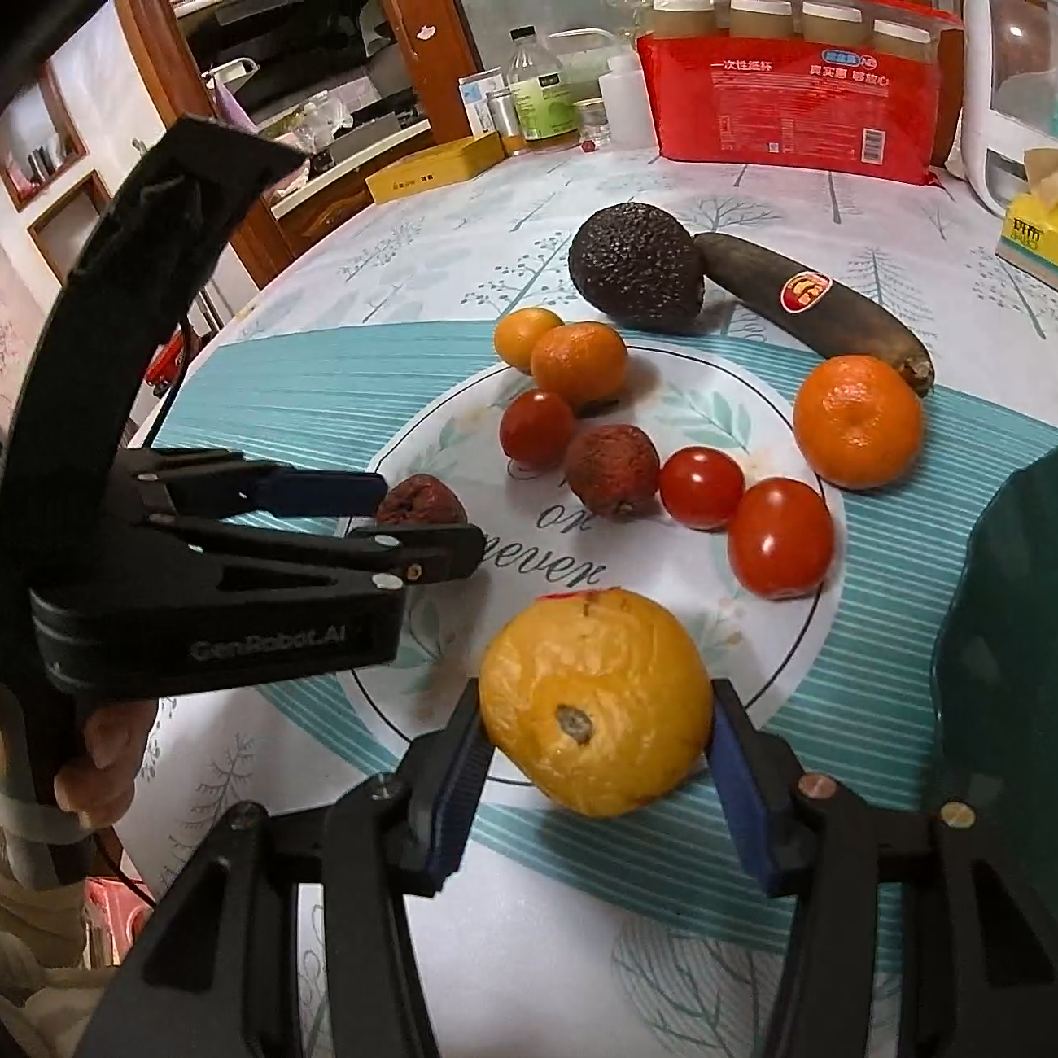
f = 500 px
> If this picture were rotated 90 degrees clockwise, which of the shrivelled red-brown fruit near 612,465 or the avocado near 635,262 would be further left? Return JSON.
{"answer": "the shrivelled red-brown fruit"}
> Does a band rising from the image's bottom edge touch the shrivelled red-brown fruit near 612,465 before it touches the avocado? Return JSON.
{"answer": "yes"}
